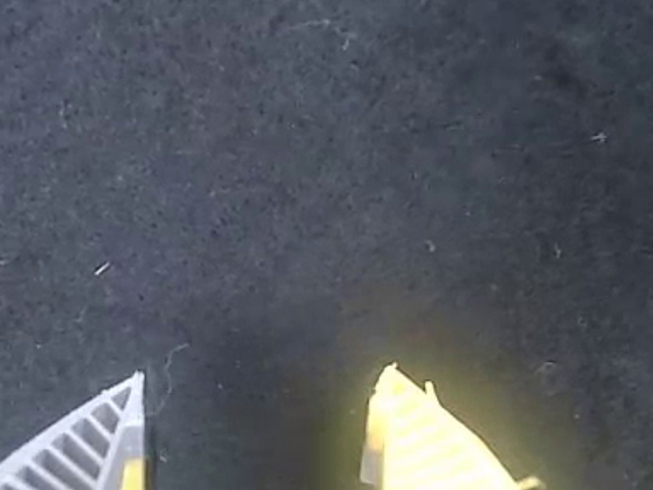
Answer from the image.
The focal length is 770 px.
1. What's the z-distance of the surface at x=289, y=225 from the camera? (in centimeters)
13.8 centimeters
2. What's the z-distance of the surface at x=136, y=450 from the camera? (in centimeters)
11.0 centimeters
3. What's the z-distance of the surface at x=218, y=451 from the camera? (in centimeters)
14.7 centimeters
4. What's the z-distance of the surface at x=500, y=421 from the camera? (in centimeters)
15.7 centimeters
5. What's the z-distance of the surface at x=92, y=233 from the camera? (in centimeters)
13.2 centimeters
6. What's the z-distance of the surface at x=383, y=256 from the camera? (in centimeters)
14.3 centimeters
